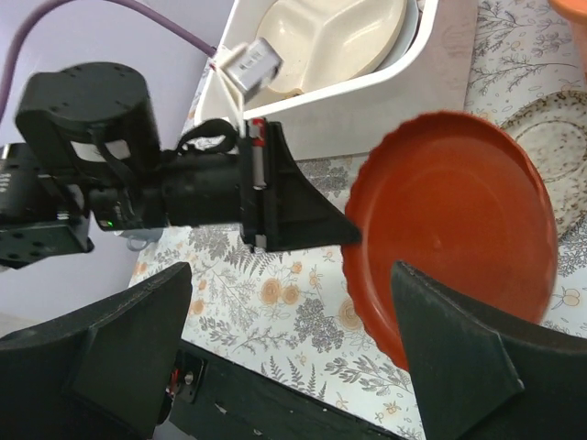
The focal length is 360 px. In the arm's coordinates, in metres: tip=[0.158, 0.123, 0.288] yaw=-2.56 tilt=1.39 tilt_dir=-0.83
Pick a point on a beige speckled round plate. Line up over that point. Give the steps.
Beige speckled round plate: pixel (548, 127)
Going straight down, the gripper lands at: (482, 344)
Gap right in the image ≈ 0.108 m
Gap up in the image ≈ 0.197 m
Image right, in the arm's axes = (cos(yaw), sin(yaw)) = (cos(-2.56), sin(-2.56)) = (-0.836, -0.549)
Image up, in the arm's axes = (-sin(yaw), cos(yaw)) = (0.549, -0.836)
Move = gap right × image right + gap up × image up = 0.108 × (-0.836, -0.549) + 0.197 × (0.549, -0.836) = (0.018, -0.224) m
Goal = tip + move = (0.158, 0.123) + (0.018, -0.224) = (0.176, -0.101) m
Length of the move = √(0.018² + (-0.224)²) = 0.225 m
Lined up before the move (within 0.02 m)? 0.225 ≥ 0.02, so no
